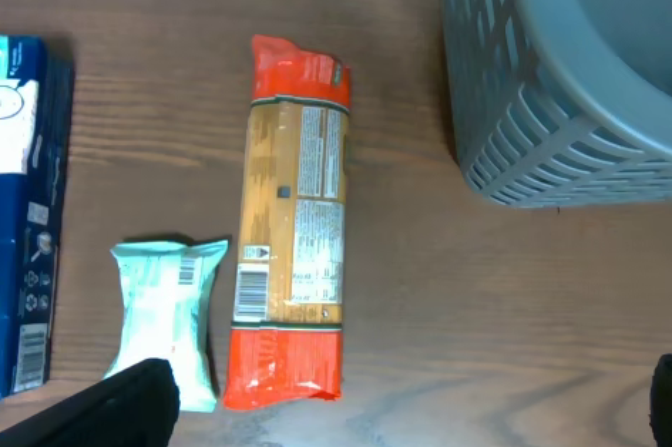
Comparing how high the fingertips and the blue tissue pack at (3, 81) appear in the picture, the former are lower.
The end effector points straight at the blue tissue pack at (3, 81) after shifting 0.29 m left and 0.02 m up.
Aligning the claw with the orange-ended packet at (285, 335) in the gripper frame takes 0.08 m left and 0.16 m down.
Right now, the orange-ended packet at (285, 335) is 0.27 m from the gripper tips.
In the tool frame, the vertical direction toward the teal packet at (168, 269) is down.
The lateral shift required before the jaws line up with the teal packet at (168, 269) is 0.17 m left.
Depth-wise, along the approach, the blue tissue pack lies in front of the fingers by 0.27 m.
